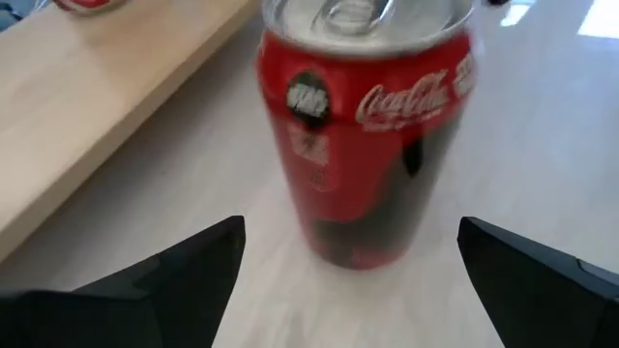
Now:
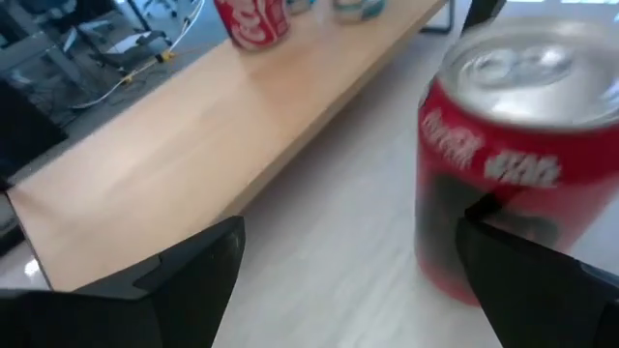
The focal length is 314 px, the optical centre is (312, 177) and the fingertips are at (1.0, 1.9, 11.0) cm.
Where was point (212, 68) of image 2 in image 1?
[36, 32]
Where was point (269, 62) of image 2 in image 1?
[109, 25]
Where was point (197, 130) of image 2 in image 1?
[15, 105]
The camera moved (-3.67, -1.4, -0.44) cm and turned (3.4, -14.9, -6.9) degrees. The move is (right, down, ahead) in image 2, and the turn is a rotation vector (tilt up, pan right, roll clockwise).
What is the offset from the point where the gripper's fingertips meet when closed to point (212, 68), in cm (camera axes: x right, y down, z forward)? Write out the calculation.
Match in image 1: (36, 32)
Lens distortion: small
Corrected for the turn = (36, 32) rotated by (-3.4, 14.9, 6.9) degrees = (174, 52)
Shift in x = 174 - 212 = -38 px
Pixels from centre = 174 - 312 = -138 px
Depth = (focal length * move right - pixels from centre * move ahead) / shift = (314 * (-3.67) - (-138) * (-0.44)) / (-38) = (-1152.38 - 60.72) / (-38) = -1213.1 / (-38) = 31.9 cm
Right of the camera: about -10.2 cm
Down from the camera: about -11.2 cm
From the fingertips = (right, down, depth) - fingertips = (-10.2, -11.2, 31.9) - (1.0, 1.9, 11.0) = (-11.2, -13.1, 20.9) cm
If I closed now, would that point be between the fingertips? no
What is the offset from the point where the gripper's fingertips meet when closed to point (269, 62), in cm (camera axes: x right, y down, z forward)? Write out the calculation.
Match in image 1: (109, 25)
Lens distortion: small
Corrected for the turn = (109, 25) rotated by (-3.4, 14.9, 6.9) degrees = (229, 47)
Shift in x = 229 - 269 = -40 px
Pixels from centre = 229 - 312 = -83 px
Depth = (focal length * move right - pixels from centre * move ahead) / shift = (314 * (-3.67) - (-83) * (-0.44)) / (-40) = (-1152.38 - 36.52) / (-40) = -1188.9 / (-40) = 29.7 cm
Right of the camera = (x - centre x) * depth / focal length = (269 - 312) * 29.7 / 314 = -4.1 cm
Down from the camera = (y - centre y) * depth / focal length = (62 - 177) * 29.7 / 314 = -10.9 cm
From the fingertips = (right, down, depth) - fingertips = (-4.1, -10.9, 29.7) - (1.0, 1.9, 11.0) = (-5.1, -12.8, 18.7) cm
If I closed now, would that point be between the fingertips? no
